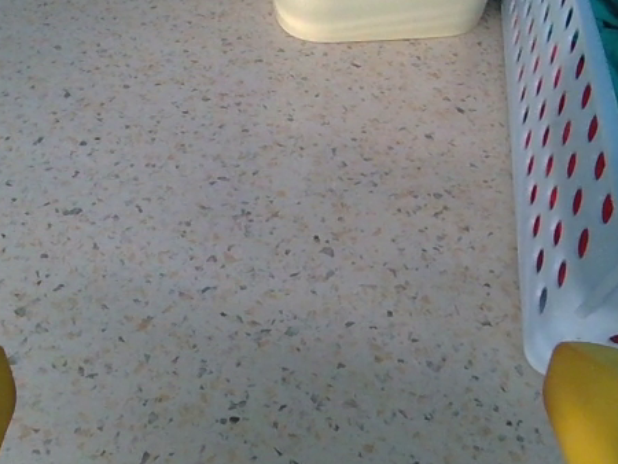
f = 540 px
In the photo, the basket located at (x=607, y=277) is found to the right of the gripper.
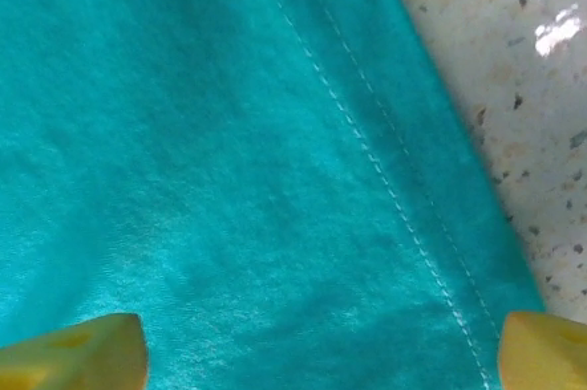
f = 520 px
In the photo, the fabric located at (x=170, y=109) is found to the left of the gripper.
